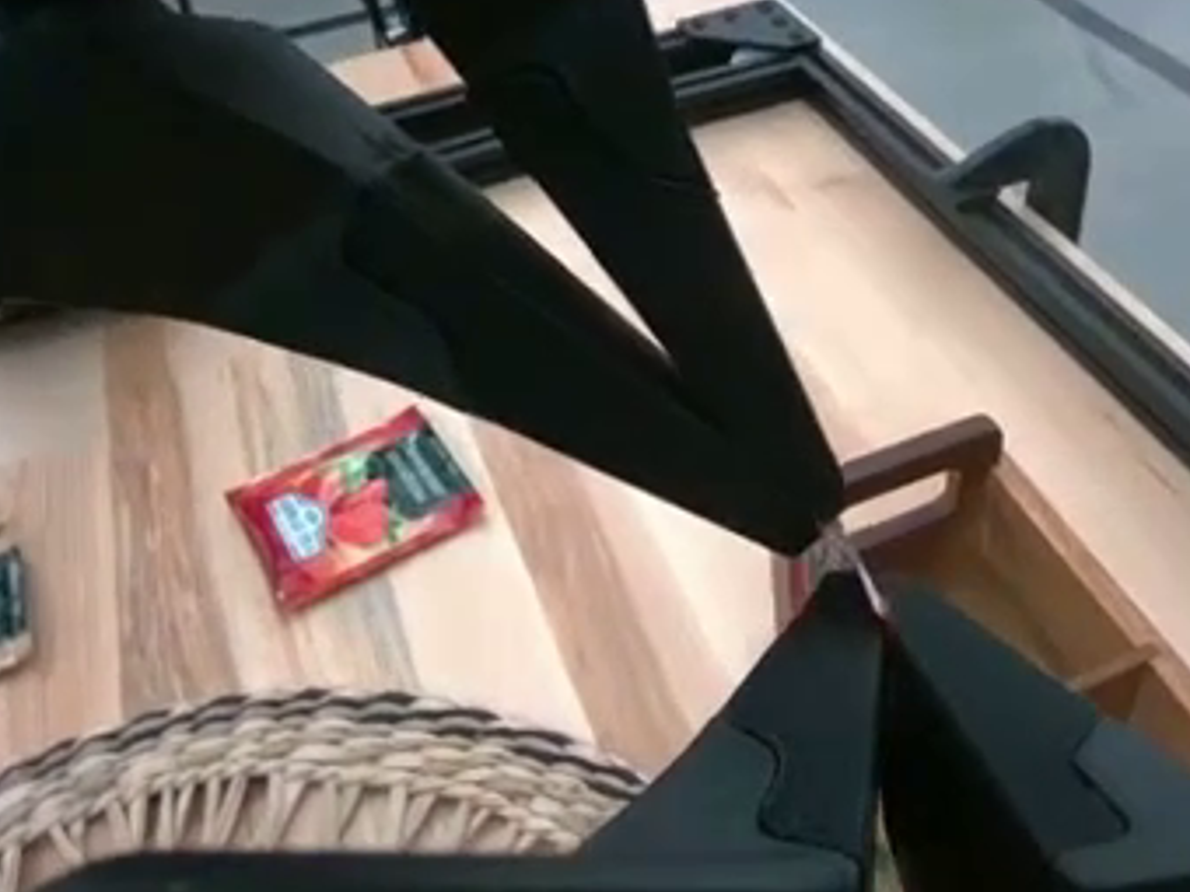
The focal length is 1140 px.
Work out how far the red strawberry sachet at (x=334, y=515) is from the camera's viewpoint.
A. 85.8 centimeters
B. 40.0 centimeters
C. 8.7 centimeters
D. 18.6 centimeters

B

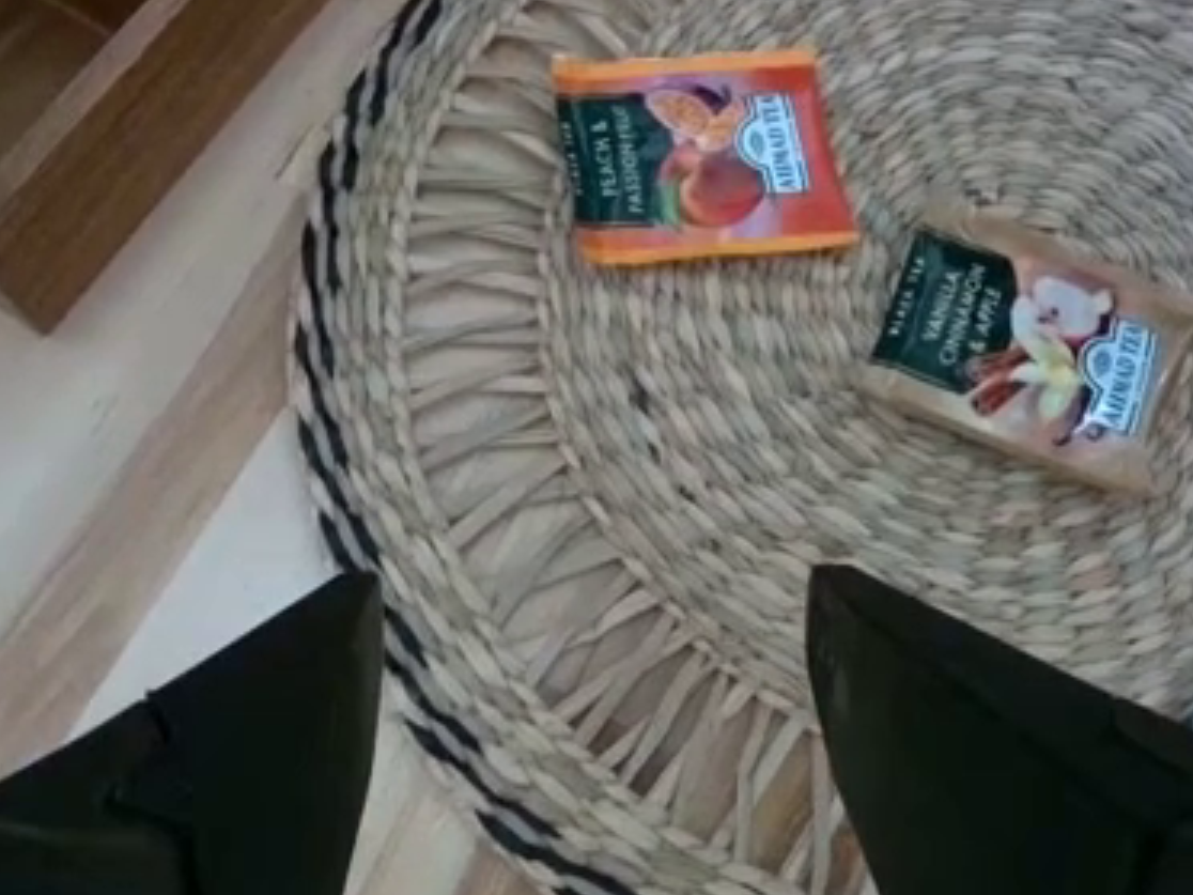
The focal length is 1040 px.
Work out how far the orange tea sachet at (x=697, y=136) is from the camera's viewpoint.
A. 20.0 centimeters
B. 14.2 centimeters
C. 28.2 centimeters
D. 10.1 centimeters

C

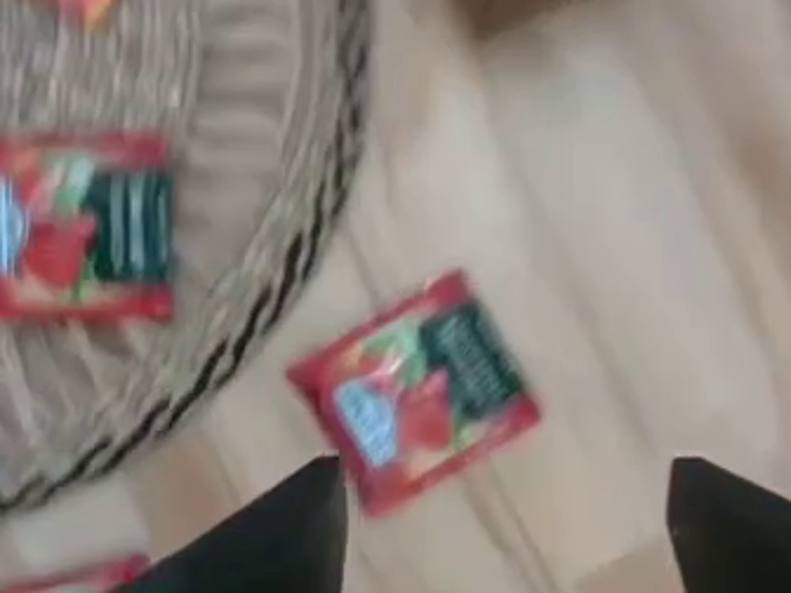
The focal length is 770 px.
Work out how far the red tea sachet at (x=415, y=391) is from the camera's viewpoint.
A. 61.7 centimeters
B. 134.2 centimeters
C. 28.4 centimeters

C

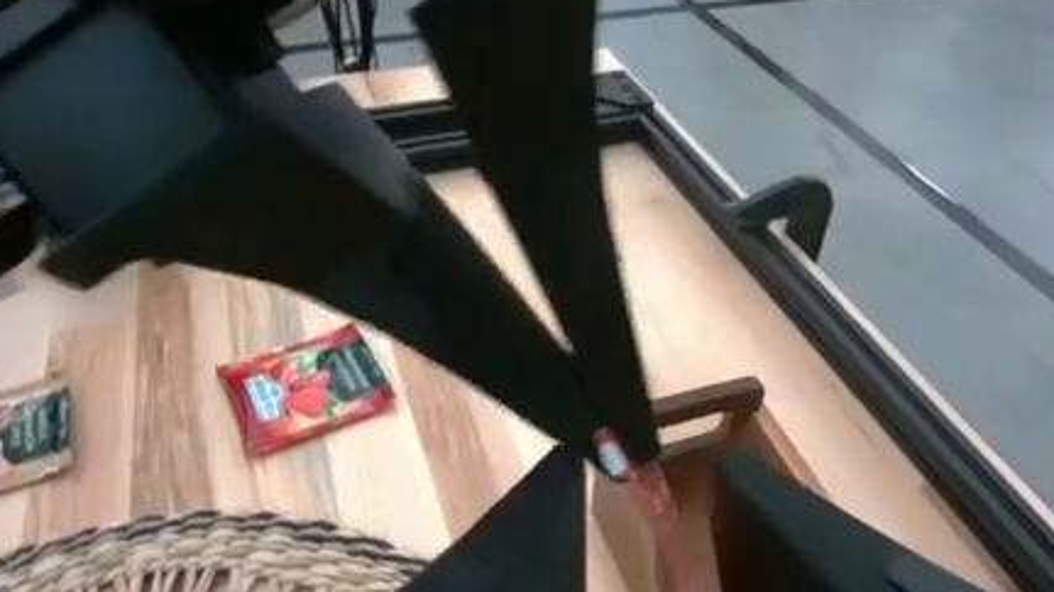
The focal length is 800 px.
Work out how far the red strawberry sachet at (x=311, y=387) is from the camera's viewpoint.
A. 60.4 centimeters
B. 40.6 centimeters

B

